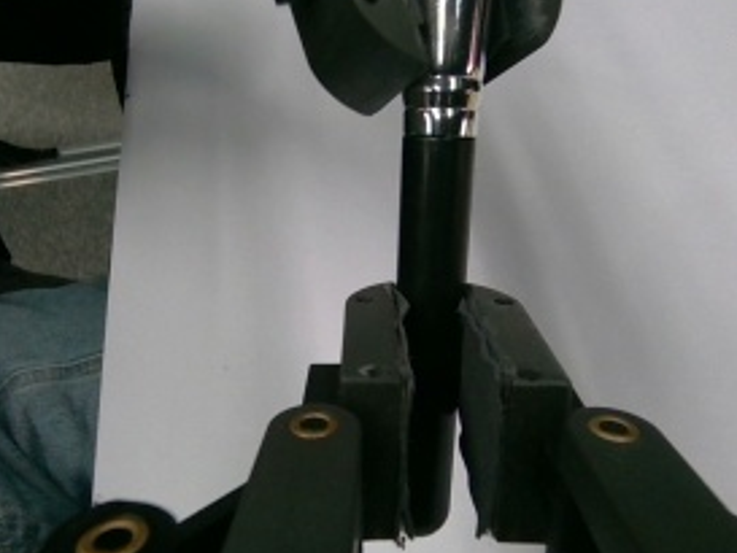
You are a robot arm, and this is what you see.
Q: Report the depth value at the spot at pixel column 87, row 206. Roughly is fine.
A: 111 centimetres
Q: So how far away from us is the chrome ferrule at column 452, row 33 in this picture? Roughly is fine.
A: 8 centimetres
Q: Depth estimate for the spot at pixel column 336, row 489, please. Roughly is fine.
A: 6 centimetres
